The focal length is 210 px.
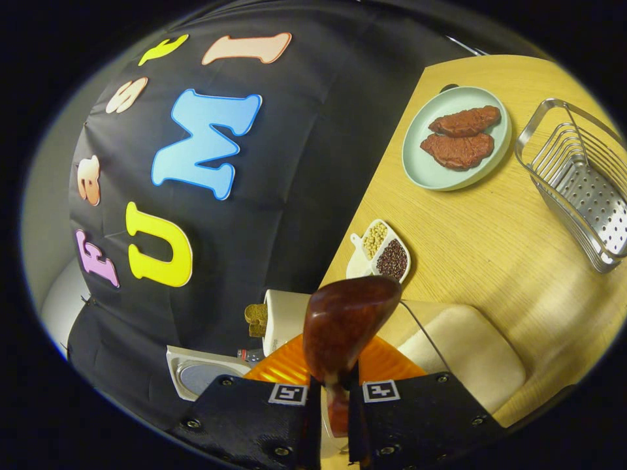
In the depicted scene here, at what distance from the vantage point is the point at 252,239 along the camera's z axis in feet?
2.03

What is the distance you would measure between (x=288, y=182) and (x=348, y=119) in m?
0.26

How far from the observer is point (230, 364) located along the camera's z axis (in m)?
0.35

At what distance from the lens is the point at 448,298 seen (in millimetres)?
203

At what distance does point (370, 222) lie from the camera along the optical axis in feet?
1.45

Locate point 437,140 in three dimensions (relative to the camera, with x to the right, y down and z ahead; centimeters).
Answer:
(18.3, -16.5, 24.6)

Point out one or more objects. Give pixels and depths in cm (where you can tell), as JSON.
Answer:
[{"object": "wooden spoon", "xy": [349, 323], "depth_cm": 6.5}, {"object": "pale rounded container", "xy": [467, 356]}, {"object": "wire rack", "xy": [592, 189]}]

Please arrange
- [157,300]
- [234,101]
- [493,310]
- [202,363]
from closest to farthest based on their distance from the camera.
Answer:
[493,310], [202,363], [234,101], [157,300]

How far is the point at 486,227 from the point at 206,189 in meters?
0.64

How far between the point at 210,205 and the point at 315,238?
1.104 ft

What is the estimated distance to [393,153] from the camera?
0.41 metres

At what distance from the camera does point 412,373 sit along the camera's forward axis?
0.234ft

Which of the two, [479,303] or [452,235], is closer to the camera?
[479,303]

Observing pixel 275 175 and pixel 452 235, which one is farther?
pixel 275 175

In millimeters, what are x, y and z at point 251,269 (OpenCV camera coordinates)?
(-202, 127, 657)

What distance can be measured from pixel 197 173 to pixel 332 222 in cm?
43.7

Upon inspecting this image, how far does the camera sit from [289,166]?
0.54 m

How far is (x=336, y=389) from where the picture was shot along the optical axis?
0.08m
